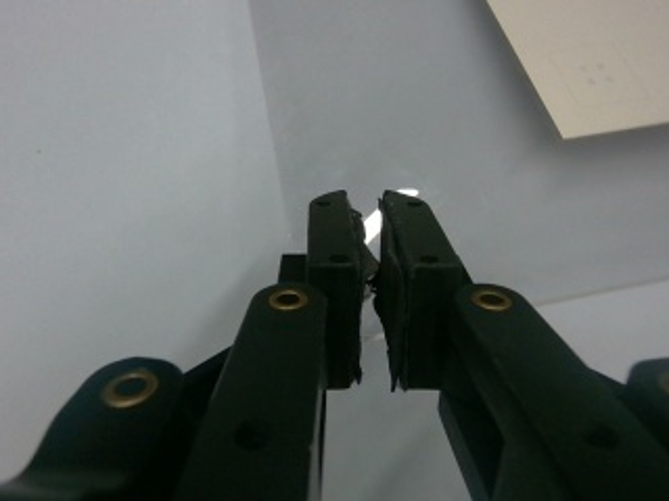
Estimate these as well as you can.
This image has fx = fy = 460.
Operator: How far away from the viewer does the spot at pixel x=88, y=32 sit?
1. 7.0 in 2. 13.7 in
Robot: 1
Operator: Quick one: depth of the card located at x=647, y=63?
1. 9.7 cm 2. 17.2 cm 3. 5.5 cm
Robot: 2
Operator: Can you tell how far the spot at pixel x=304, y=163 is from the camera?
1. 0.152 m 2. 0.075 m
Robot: 1
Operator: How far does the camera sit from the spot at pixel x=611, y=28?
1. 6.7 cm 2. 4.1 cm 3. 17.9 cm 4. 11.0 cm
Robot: 3
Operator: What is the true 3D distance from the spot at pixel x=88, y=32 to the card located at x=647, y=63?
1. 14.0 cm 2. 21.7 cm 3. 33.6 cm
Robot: 2
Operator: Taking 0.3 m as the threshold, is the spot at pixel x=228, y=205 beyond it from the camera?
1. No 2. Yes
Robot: 1
